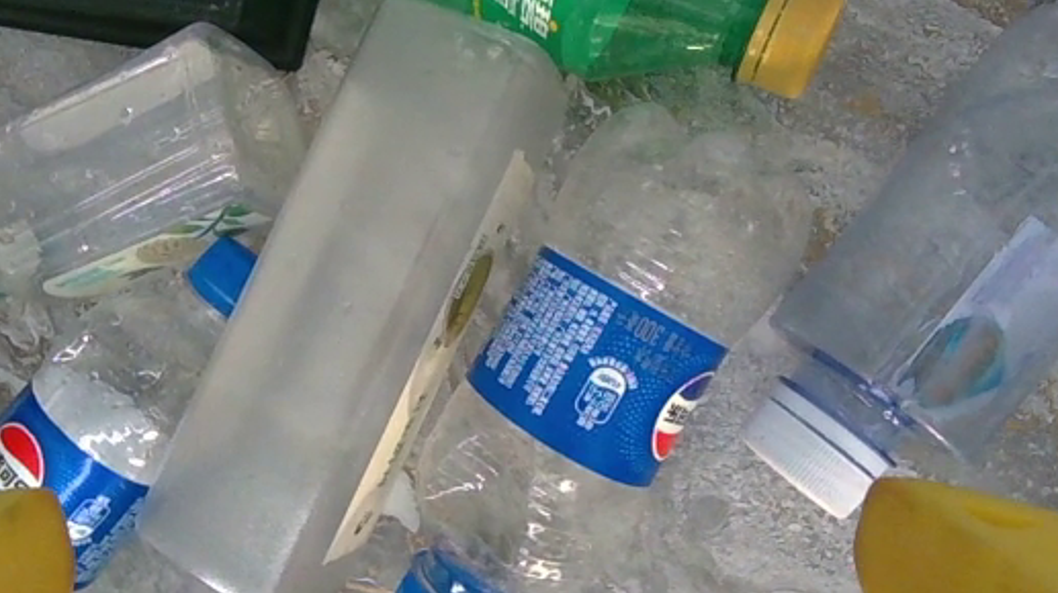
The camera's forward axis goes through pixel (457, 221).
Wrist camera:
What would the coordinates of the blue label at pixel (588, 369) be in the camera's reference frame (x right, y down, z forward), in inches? 1.2, 1.4, 7.4
